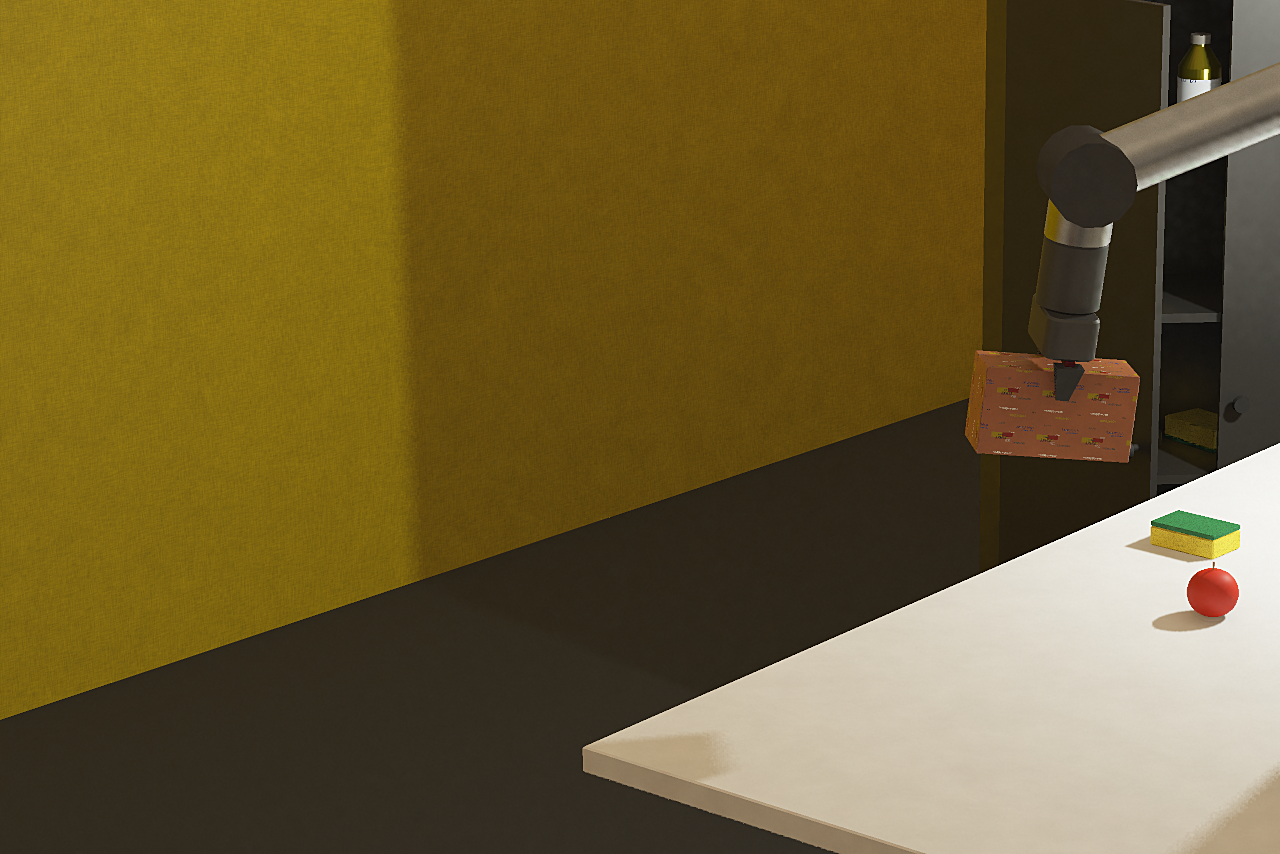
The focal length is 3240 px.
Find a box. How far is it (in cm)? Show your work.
Position in the image: (1044, 422)
Edges: (969, 401), (1134, 412)
Size in pixels = sqrt((1134 - 969)^2 + (412 - 401)^2) = 165 px
Actual size: about 18.3 cm
Depth = focal length * actual size / size in pixels = 3240 * 18.3 / 165 = 359.3 cm
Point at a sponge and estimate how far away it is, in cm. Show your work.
Position in the image: (1195, 534)
Edges: (1151, 523), (1239, 545)
Size in pixels = sqrt((1239 - 1151)^2 + (545 - 523)^2) = 91 px
Actual size: about 11.1 cm
Depth = focal length * actual size / size in pixels = 3240 * 11.1 / 91 = 395.2 cm
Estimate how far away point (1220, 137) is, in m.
3.480
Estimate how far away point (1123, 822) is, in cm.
321.6
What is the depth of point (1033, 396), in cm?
356.5
